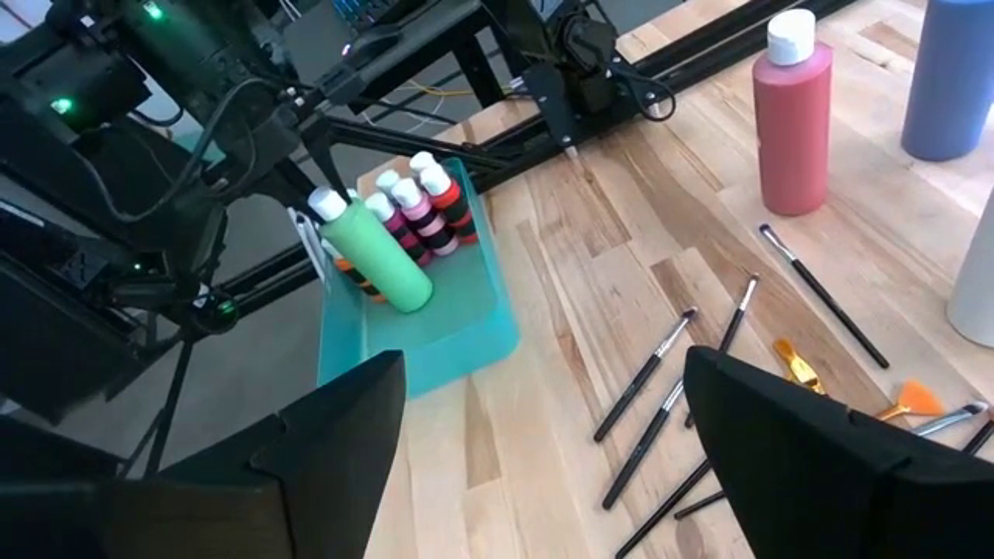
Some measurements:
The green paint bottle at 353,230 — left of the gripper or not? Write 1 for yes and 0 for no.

1

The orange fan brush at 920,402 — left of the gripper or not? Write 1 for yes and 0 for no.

0

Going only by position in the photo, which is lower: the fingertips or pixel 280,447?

Pixel 280,447.

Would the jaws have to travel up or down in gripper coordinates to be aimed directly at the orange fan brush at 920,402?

Down.

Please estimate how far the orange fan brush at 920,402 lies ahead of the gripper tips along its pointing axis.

17.0 centimeters.

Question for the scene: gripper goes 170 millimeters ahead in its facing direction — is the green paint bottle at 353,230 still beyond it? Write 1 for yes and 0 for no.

1

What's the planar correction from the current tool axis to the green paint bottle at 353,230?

15.5 centimeters left, 6.7 centimeters down.

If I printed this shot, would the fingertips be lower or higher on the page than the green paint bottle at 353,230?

Lower.

